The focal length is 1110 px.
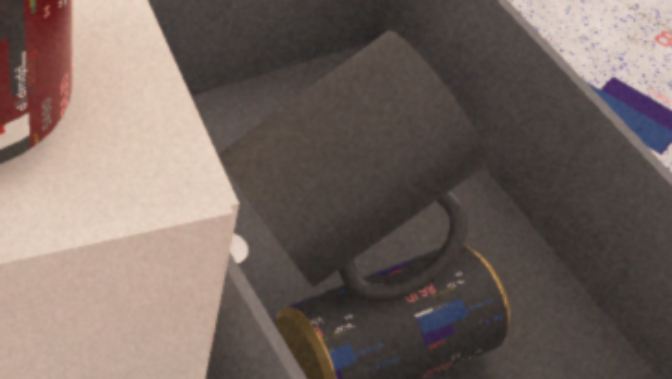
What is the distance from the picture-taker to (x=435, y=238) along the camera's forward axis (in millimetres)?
743

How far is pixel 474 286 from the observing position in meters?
0.643

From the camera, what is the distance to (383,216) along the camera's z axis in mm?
581

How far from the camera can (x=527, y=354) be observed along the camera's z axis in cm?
70.1

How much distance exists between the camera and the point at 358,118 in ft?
1.864

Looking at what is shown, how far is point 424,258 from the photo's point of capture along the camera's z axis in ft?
2.157

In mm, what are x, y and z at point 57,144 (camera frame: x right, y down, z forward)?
(-100, -16, 391)

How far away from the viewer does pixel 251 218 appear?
0.725 m

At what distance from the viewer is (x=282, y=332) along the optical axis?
0.632 meters

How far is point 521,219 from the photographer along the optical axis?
76.7 centimetres
